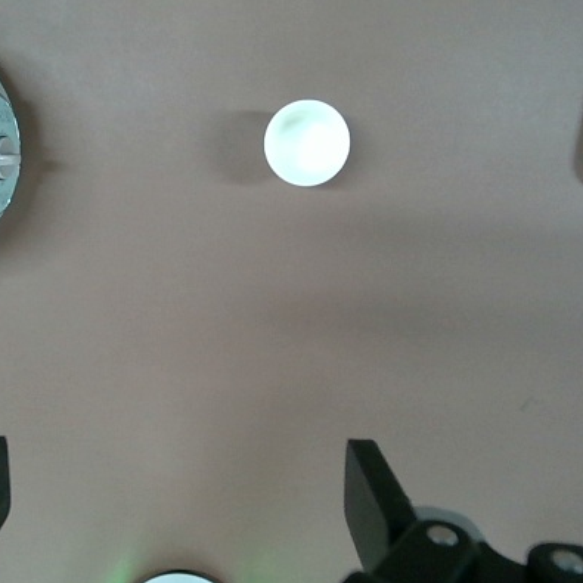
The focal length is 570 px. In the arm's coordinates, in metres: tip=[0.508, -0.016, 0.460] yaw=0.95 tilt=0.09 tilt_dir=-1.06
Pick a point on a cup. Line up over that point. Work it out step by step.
Cup: at (307, 142)
Spot straight below the gripper: (219, 240)
Offset right in the picture ≈ 0.086 m
Offset up in the picture ≈ 0.100 m
Picture right, in the arm's axes = (cos(yaw), sin(yaw)) = (cos(0.95), sin(0.95)) = (0.582, 0.813)
Picture up, in the arm's axes = (-sin(yaw), cos(yaw)) = (-0.813, 0.582)
Move = offset right · picture right + offset up · picture up = 0.086 · (0.582, 0.813) + 0.100 · (-0.813, 0.582) = (-0.031, 0.128) m
Goal = tip + move = (0.508, -0.016) + (-0.031, 0.128) = (0.477, 0.112) m
Length of the move = √((-0.031)² + 0.128²) = 0.132 m
Lined up to begin with (within 0.02 m)? 0.132 ≥ 0.02, so no
